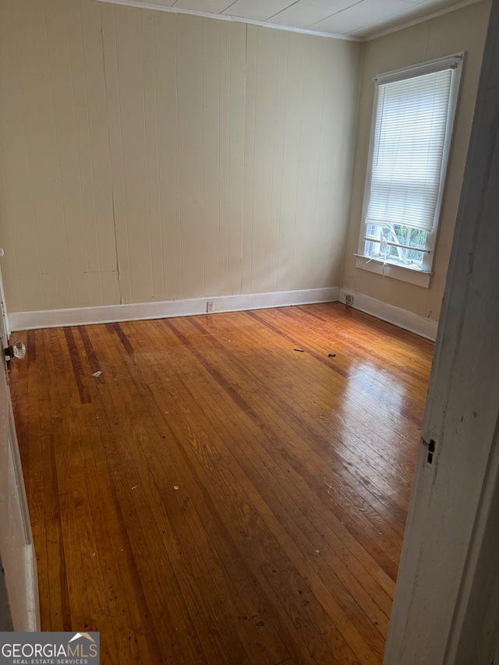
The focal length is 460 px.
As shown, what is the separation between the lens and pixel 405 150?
4.22 meters

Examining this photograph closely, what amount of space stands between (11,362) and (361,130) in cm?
396

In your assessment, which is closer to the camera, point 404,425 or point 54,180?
point 404,425

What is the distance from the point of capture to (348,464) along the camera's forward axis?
7.74 feet

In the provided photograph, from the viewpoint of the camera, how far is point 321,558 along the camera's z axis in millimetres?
1764

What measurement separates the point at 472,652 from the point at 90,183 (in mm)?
4079

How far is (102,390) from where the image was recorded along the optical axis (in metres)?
3.03

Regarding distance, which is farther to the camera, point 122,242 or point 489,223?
point 122,242

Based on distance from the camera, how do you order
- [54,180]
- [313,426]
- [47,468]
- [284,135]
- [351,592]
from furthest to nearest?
[284,135] → [54,180] → [313,426] → [47,468] → [351,592]

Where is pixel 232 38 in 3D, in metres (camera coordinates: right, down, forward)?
(-0.15, -2.60, 4.12)

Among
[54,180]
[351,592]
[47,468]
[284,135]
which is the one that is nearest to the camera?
[351,592]

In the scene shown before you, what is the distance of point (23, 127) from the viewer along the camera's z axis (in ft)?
12.1

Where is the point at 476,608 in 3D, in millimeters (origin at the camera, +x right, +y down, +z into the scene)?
(400, 485, 817)

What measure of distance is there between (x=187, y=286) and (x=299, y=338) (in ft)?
4.13

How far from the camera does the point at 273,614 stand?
153 centimetres

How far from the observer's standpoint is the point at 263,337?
4125mm

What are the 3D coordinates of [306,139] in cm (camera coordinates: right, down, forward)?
(58, -194, 469)

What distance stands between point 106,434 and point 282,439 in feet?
3.17

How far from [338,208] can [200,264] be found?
65.9 inches

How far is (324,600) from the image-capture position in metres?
1.59

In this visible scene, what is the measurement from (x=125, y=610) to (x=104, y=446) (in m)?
1.03

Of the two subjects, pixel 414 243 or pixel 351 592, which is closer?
pixel 351 592

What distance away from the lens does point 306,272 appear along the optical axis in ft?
16.9
